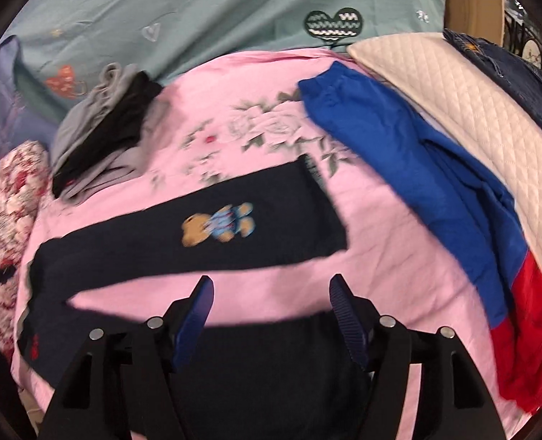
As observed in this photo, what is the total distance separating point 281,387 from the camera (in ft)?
0.49

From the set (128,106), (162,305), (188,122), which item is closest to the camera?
(162,305)

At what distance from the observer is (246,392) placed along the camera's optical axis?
5.92 inches

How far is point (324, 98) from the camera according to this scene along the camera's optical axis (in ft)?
0.94

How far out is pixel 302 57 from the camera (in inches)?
15.16

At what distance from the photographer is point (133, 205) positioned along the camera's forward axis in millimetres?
296

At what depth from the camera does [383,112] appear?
27.8cm

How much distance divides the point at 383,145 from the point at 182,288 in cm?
30.4

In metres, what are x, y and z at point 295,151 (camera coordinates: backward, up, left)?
(-0.282, 0.091, -0.033)

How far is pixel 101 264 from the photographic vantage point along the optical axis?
0.779 ft

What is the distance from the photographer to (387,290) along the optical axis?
0.18 metres

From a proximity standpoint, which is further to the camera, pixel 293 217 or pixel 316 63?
pixel 316 63

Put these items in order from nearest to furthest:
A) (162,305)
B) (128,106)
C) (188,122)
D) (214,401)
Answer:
(214,401) → (162,305) → (128,106) → (188,122)

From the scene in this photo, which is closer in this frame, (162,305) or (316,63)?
(162,305)

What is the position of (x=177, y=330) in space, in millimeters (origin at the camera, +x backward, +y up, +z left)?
(-69, -41, 35)

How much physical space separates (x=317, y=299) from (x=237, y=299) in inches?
3.01

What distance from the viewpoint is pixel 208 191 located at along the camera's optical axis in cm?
27.2

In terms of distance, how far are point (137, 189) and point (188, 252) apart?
17.0 cm

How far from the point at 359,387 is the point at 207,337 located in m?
0.15

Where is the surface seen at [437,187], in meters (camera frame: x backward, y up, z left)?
(-0.215, 0.042, -0.207)

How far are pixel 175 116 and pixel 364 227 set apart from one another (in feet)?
1.26

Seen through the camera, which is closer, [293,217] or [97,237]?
[293,217]

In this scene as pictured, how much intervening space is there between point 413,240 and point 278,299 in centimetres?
15.6
